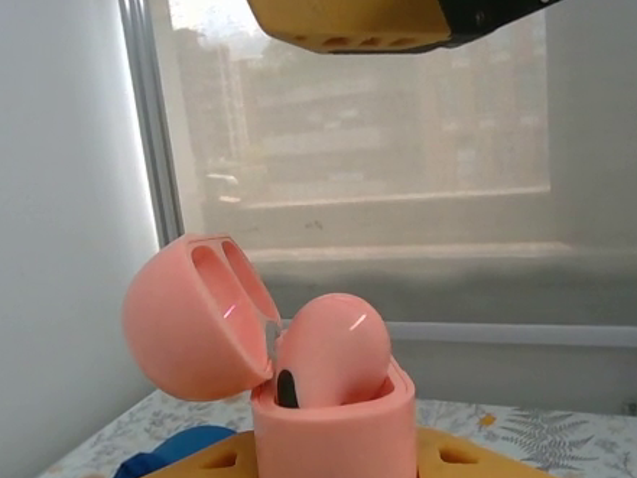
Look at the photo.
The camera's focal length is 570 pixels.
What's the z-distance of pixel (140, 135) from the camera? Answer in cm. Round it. 86 centimetres.
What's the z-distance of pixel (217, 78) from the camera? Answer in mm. 864 millimetres.
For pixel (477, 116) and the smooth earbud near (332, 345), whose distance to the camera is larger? Pixel (477, 116).
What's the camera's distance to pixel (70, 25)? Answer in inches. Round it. 30 inches.
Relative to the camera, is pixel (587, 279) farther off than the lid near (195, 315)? Yes.
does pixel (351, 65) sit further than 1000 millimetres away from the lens No.
